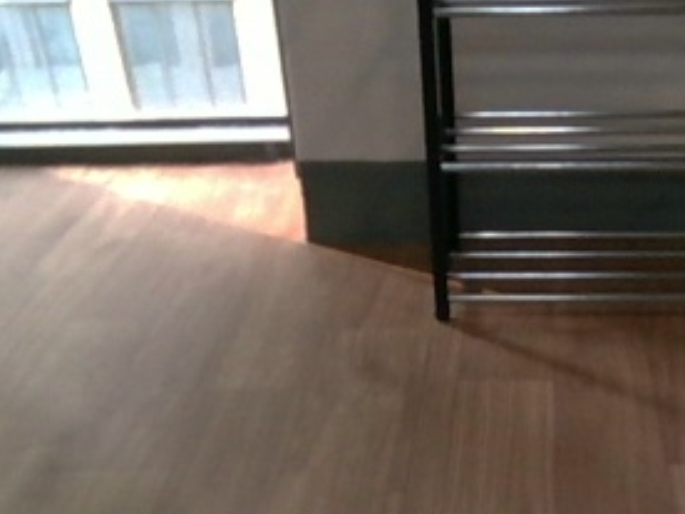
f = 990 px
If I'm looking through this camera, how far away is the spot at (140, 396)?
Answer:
Maybe 110 cm.
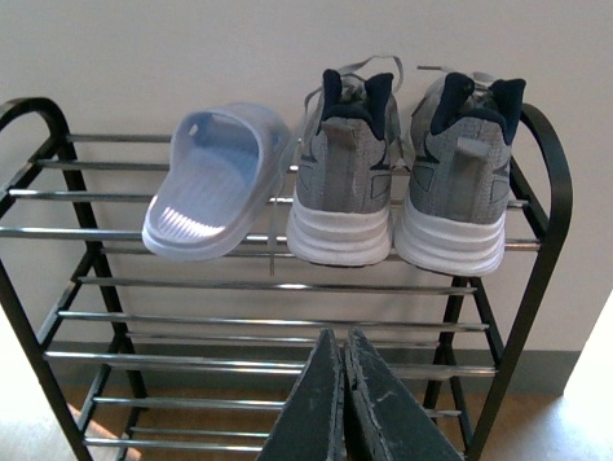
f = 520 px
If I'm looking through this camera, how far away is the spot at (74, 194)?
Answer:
Maybe 43 cm.
